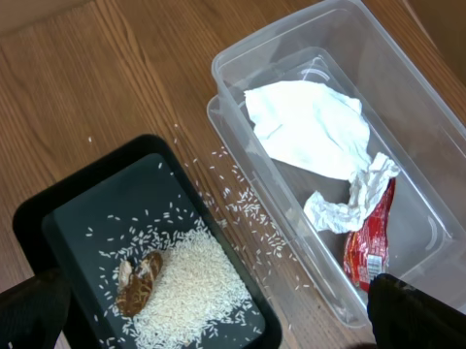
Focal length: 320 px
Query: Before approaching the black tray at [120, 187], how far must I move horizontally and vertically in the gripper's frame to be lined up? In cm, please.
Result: To center the black tray at [120, 187] on the tool axis, the gripper moves 12.2 cm to the left and 11.0 cm down.
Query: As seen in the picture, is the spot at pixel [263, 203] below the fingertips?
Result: No.
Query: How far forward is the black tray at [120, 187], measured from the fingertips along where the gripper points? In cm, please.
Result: The black tray at [120, 187]: 26.7 cm.
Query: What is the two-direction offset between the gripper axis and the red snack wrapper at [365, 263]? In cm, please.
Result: Move the gripper 16.5 cm to the right and 17.5 cm down.
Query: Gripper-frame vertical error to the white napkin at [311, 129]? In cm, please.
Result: In the end effector's frame, the vertical correction needed to align with the white napkin at [311, 129] is 4.8 cm down.
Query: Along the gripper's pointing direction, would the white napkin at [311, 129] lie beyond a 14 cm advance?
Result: yes
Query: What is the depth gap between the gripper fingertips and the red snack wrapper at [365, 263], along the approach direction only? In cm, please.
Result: 20.7 cm.
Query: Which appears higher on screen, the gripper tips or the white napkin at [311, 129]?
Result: In the shot, the white napkin at [311, 129] appears higher than the gripper tips.
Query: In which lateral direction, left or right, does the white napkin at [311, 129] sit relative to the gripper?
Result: Hmm, right.
